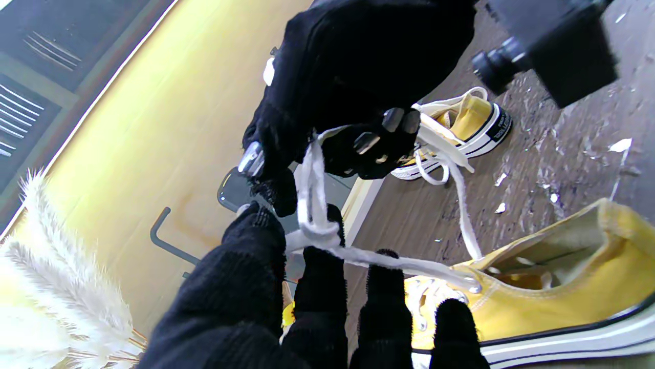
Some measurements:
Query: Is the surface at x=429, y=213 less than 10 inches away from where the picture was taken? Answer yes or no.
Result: no
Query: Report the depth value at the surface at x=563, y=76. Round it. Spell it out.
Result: three inches
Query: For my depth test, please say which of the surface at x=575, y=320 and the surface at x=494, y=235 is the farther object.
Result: the surface at x=494, y=235
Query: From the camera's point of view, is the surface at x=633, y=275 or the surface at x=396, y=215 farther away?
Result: the surface at x=396, y=215
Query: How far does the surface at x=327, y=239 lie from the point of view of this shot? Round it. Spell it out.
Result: four inches
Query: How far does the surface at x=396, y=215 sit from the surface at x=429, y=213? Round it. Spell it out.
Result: three inches
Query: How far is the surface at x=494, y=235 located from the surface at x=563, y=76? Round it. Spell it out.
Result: eight inches
